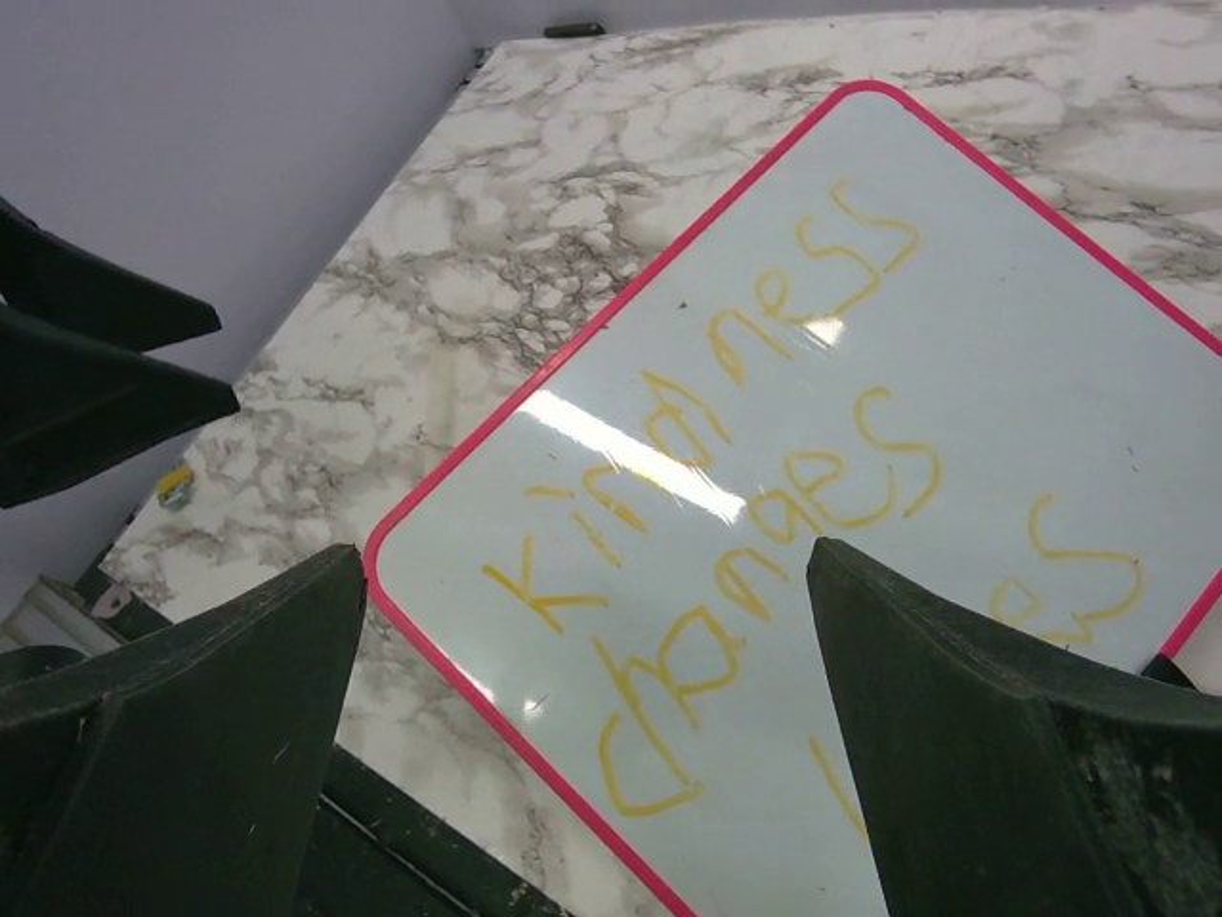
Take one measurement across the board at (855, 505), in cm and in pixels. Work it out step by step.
True span ≈ 34.8 cm
Endpoints: (556, 790), (1114, 260)
Span in the image = √((1114 - 556)² + (790 - 260)²) = 770 px
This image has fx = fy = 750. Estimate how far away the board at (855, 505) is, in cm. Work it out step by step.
Depth = focal length × true span / span in the image = 750 × 34.8 / 770 = 33.9 cm
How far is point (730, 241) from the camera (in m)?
0.352
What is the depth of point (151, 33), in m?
0.636
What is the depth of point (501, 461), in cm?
32.5
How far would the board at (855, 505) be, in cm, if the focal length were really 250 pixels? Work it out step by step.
Depth = focal length × true span / span in the image = 250 × 34.8 / 770 = 11.3 cm
